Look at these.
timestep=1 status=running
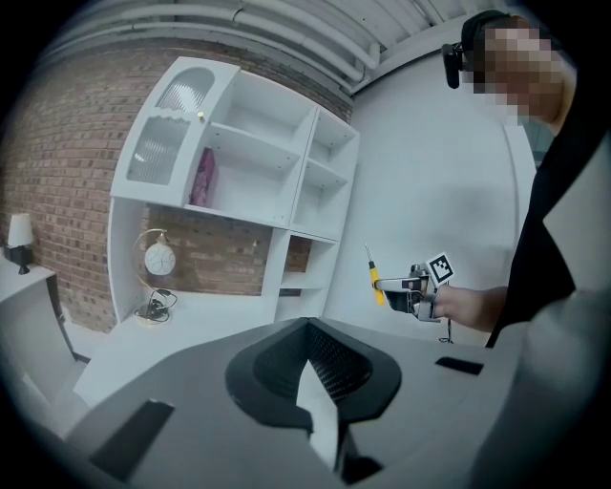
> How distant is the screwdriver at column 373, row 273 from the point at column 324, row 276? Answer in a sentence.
Taking depth into account, the point at column 324, row 276 and the screwdriver at column 373, row 273 are 473 millimetres apart.
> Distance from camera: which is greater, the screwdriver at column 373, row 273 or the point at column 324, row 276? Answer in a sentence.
Between the point at column 324, row 276 and the screwdriver at column 373, row 273, the one that lies farther from the camera is the point at column 324, row 276.
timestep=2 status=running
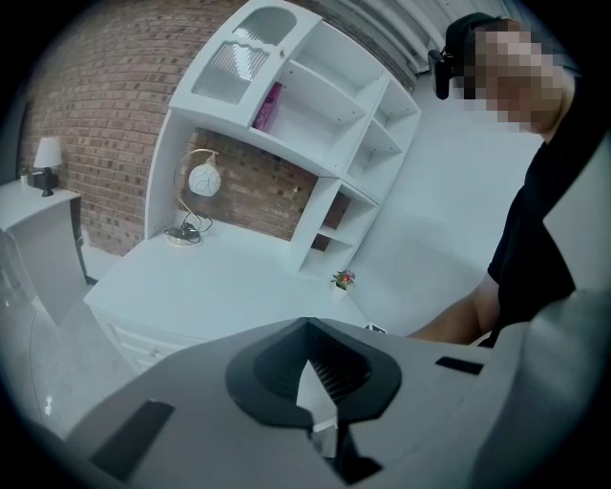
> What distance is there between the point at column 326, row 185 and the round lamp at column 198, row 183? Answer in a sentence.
From the point at column 326, row 185 to the round lamp at column 198, row 183 it is 567 millimetres.
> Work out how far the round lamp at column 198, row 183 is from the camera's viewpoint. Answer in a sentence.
In this image, the depth of the round lamp at column 198, row 183 is roughly 459 millimetres.
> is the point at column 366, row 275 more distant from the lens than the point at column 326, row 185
Yes.
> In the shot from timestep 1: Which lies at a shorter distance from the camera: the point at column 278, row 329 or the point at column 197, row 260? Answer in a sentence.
Looking at the point at column 278, row 329 and the point at column 197, row 260, the camera sits closer to the point at column 278, row 329.
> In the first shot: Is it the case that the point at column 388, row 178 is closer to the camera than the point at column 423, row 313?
No.
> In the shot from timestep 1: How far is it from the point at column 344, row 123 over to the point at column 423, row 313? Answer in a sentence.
The Euclidean distance from the point at column 344, row 123 to the point at column 423, row 313 measures 926 millimetres.
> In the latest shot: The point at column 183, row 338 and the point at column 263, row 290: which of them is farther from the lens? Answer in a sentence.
Out of the point at column 183, row 338 and the point at column 263, row 290, the one further from the camera is the point at column 263, row 290.
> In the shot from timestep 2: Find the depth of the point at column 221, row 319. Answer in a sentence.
From the lens, the point at column 221, row 319 is about 342 millimetres away.
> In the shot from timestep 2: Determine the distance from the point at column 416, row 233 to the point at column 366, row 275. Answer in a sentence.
The estimated distance from the point at column 366, row 275 to the point at column 416, row 233 is 408 millimetres.
